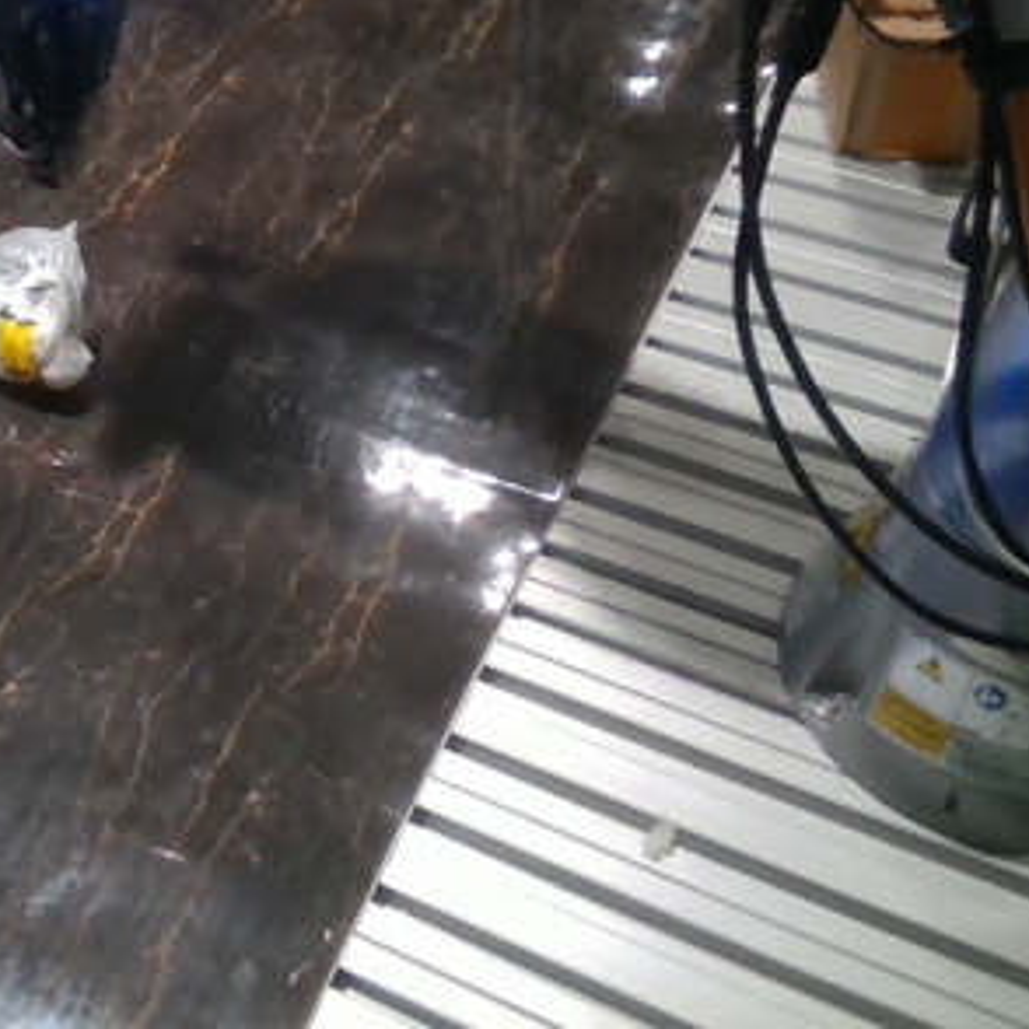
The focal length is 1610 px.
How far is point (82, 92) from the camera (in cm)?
85.5
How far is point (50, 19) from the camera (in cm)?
80.9
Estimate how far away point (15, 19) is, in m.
0.787
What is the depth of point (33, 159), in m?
0.863
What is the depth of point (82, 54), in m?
0.833
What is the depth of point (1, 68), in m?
0.799
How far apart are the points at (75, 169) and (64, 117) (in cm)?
3.4
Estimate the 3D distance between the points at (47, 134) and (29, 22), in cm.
6.8
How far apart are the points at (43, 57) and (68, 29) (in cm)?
2.4
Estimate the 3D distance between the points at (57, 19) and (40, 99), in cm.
4.2
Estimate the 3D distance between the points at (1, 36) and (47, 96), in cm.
4.8
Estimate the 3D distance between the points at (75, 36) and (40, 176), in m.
0.085
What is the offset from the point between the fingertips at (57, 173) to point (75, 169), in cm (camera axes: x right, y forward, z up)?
1.0, -0.3, 0.1
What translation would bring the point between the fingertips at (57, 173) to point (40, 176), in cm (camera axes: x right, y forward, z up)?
-0.7, -1.9, -0.5
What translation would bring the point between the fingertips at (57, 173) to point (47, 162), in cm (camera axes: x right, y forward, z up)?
-0.2, -2.4, 0.2
